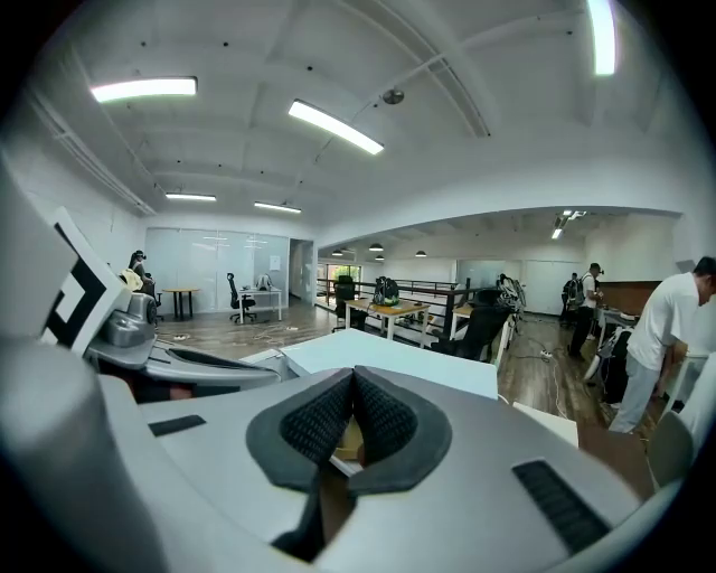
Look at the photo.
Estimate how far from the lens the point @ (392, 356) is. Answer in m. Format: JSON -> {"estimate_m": 0.38}
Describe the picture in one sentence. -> A wide-angle view past a grey gripper with black jaws shows a white-walled workspace with desks, black office chairs, a wooden-look floor and several people.
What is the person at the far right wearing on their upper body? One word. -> T-shirt
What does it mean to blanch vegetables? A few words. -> Boil briefly, then cool quickly
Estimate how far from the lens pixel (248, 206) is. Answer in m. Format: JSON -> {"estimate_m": 4.26}
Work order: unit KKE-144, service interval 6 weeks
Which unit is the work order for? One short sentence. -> The work order is for unit KKE-144.
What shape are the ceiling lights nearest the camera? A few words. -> Long, thin rectangles
